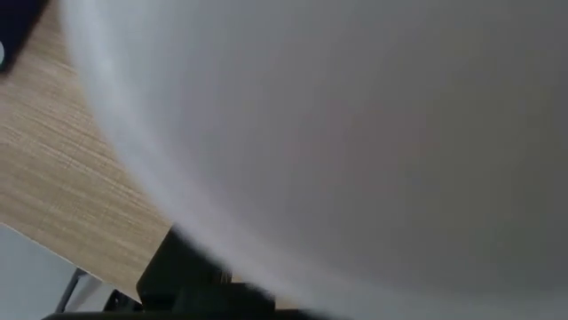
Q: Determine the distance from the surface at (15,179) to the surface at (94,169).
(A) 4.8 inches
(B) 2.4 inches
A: B
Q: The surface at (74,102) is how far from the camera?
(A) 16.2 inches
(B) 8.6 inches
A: B
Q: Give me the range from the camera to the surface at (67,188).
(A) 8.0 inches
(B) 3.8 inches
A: A
